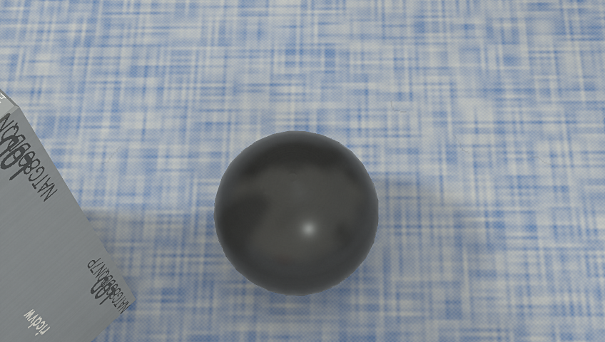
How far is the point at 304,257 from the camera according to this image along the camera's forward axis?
0.368 meters

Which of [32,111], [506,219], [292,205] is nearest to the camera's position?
[292,205]

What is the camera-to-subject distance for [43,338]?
374 millimetres

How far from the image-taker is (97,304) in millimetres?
391

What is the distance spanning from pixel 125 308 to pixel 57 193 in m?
0.116

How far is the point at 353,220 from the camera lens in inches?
14.67

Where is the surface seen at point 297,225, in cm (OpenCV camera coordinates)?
(-0.2, 2.0, 36.4)

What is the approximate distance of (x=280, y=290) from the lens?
0.385 meters

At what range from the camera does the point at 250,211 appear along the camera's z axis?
0.369 metres

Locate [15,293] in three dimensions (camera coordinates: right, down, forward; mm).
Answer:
(-98, 42, 334)

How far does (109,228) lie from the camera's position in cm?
43.4

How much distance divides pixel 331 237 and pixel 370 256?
0.060 metres

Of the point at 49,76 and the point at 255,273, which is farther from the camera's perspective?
the point at 49,76

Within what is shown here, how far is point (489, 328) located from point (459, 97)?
111 millimetres

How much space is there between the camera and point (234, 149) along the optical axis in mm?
449

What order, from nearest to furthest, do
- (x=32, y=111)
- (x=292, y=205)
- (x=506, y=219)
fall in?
(x=292, y=205) < (x=506, y=219) < (x=32, y=111)

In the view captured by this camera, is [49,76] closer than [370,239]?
No

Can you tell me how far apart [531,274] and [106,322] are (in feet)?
0.593

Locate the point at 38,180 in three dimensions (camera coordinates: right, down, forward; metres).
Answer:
(-0.081, 0.003, 0.300)

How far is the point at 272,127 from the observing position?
0.453 m

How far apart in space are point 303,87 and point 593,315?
16.5 centimetres

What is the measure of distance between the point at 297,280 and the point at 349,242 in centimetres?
2.5
